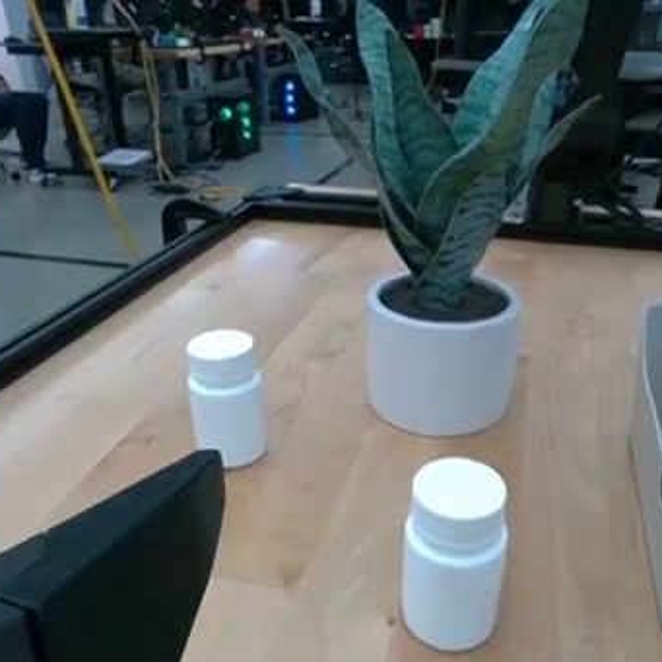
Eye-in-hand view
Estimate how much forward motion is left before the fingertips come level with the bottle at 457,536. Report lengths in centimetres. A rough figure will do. 10 centimetres
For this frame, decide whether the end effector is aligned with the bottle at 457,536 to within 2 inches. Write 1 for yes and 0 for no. 0
